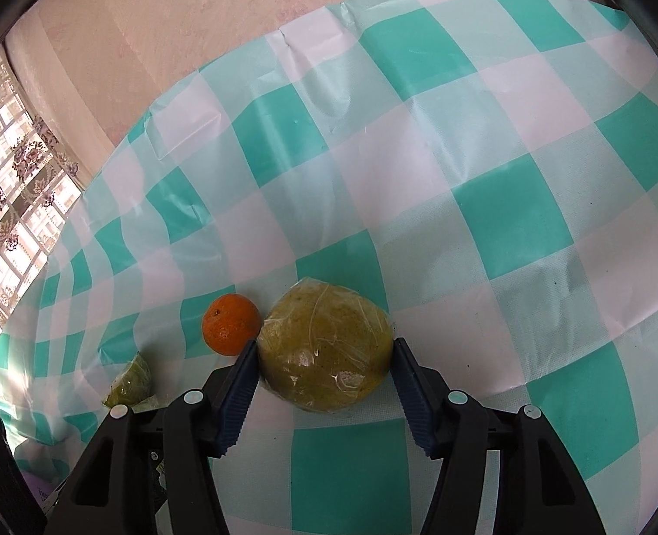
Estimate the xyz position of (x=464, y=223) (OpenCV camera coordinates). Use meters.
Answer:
(0.075, -0.025, 0.133)

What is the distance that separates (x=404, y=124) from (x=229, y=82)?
125mm

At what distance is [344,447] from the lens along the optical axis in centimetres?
10.2

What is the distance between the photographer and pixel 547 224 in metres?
0.107

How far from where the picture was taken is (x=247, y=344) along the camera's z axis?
0.350 feet

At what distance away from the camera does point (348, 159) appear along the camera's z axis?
0.156 m

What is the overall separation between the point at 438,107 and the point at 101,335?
0.350 metres

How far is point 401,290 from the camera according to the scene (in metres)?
0.144

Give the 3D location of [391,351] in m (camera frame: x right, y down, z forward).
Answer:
(0.027, 0.036, 0.109)

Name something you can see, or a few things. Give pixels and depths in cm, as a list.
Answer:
- wrapped yellow-green fruit (325, 345): 9.6 cm
- orange (231, 323): 15.2 cm

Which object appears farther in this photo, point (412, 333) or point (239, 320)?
point (239, 320)

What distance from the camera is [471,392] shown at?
3.74 inches

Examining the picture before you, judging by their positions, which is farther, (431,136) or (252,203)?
(252,203)

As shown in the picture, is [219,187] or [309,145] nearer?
[309,145]

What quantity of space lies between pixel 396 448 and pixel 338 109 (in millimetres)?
186

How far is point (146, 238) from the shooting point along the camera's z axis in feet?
0.707

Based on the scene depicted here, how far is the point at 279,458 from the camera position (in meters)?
0.109
